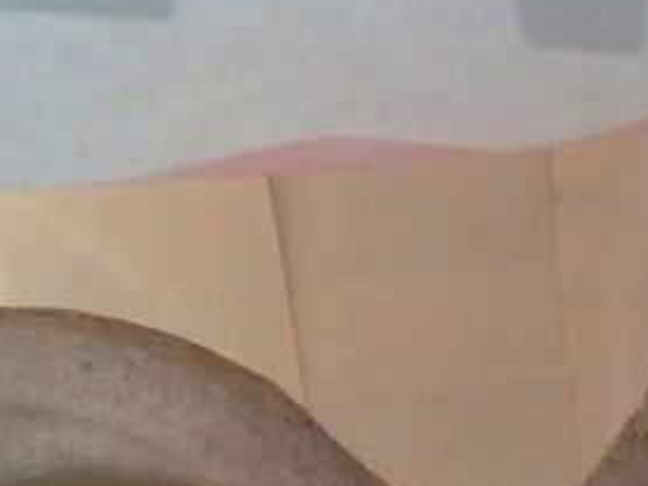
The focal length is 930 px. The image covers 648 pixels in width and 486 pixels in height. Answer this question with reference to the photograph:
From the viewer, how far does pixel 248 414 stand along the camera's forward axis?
69 millimetres

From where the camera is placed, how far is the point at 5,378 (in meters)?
0.07

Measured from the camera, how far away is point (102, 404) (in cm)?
6.8

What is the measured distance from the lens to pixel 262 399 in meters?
0.07

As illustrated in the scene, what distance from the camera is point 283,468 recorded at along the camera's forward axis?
0.222 ft

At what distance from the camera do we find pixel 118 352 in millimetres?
68
